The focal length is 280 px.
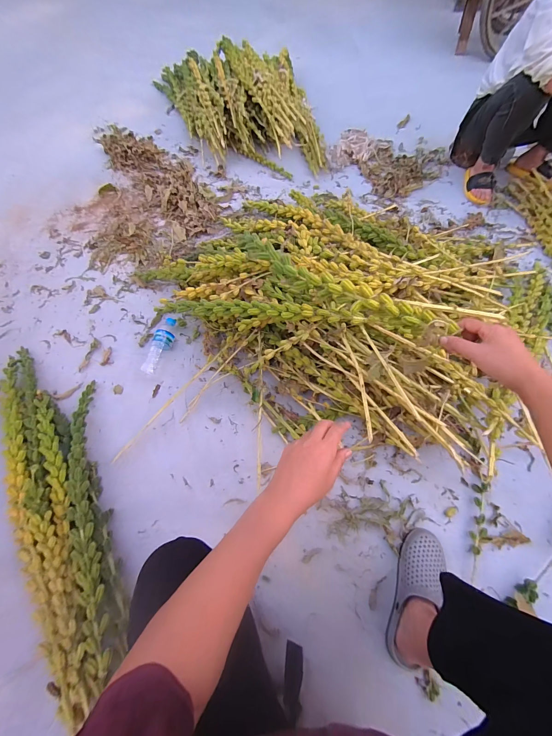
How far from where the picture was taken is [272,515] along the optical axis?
0.323 m

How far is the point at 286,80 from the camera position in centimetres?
147.6

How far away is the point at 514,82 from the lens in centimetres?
90.6

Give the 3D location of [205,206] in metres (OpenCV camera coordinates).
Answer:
(-0.313, -0.723, 1.232)

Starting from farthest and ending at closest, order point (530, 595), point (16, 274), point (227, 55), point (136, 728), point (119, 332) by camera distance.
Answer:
point (227, 55)
point (16, 274)
point (119, 332)
point (530, 595)
point (136, 728)

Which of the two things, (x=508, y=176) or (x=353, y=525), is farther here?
(x=508, y=176)

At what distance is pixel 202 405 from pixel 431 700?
0.821m

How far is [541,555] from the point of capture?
650 mm

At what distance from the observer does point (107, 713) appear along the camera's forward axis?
0.224 metres

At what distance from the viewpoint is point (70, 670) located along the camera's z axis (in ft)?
1.742

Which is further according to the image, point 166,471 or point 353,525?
point 166,471

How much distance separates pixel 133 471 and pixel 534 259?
1586mm

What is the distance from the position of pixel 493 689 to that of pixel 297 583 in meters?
0.370

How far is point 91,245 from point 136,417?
0.806 metres

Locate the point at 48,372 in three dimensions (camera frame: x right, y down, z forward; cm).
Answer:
(-73.2, 1.6, 89.0)

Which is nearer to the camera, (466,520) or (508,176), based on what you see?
(466,520)

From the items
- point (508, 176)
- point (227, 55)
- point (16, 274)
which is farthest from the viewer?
point (227, 55)

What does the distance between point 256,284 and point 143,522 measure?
705 mm

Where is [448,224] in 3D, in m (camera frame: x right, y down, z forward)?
(0.721, -0.604, 1.158)

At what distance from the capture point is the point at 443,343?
0.442 meters

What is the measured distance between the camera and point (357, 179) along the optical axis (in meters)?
1.326

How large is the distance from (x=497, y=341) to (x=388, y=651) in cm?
66.7

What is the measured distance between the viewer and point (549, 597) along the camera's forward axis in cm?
62.2
